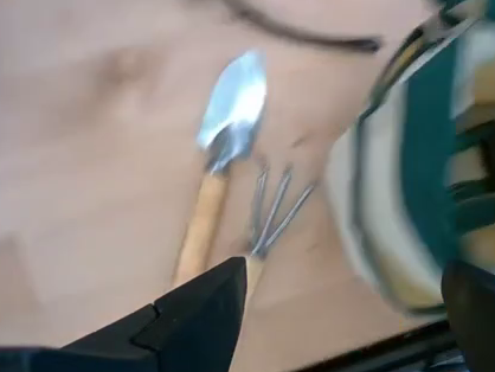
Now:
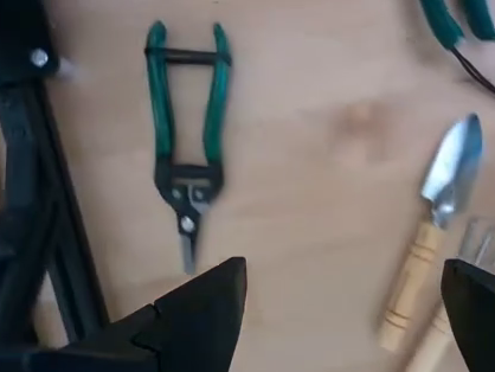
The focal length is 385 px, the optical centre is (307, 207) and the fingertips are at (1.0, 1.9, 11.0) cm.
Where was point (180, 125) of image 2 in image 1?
out of view
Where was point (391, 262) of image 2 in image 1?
[177, 221]
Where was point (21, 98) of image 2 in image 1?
out of view
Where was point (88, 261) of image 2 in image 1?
out of view
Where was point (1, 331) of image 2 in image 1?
out of view
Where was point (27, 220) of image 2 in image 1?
out of view
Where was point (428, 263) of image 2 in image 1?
[210, 215]
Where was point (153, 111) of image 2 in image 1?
out of view
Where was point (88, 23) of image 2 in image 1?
out of view
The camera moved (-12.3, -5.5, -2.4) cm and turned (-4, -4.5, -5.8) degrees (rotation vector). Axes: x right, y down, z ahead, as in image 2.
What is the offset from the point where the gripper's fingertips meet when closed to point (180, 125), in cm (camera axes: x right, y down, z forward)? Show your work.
Match in image 1: out of view, so can't triangulate
Estimated depth ≈ 26.3 cm
Right of the camera = (x - centre x) · depth / focal length = (180 - 307) · 26.3 / 385 = -8.7 cm
Down from the camera = (y - centre y) · depth / focal length = (125 - 207) · 26.3 / 385 = -5.6 cm
Offset = (right, down, depth) - fingertips = (-8.7, -5.6, 26.3) - (1.0, 1.9, 11.0) = (-9.7, -7.5, 15.3) cm
Between the fingers? no
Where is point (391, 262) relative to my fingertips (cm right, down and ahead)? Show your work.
Match in image 1: (177, 221)
Lens distortion: small
Corrected for the turn = (177, 221) rotated by (4, 4.5, 5.8) degrees = (210, 183)
Disparity in x = 210 - 391 = -181 px
Pixels from centre = 210 - 307 = -97 px
Depth = (focal length · move right - pixels from centre · move ahead) / disparity = (385 · (-12.3) - (-97) · (-2.4)) / (-181) = (-4735.5 - 232.8) / (-181) = -4968.3 / (-181) = 27.4 cm
Right of the camera = (x - centre x) · depth / focal length = (391 - 307) · 27.4 / 385 = 6.0 cm
Down from the camera = (y - centre y) · depth / focal length = (262 - 207) · 27.4 / 385 = 3.9 cm
Offset = (right, down, depth) - fingertips = (6.0, 3.9, 27.4) - (1.0, 1.9, 11.0) = (5.0, 2.0, 16.4) cm
Between the fingers? no
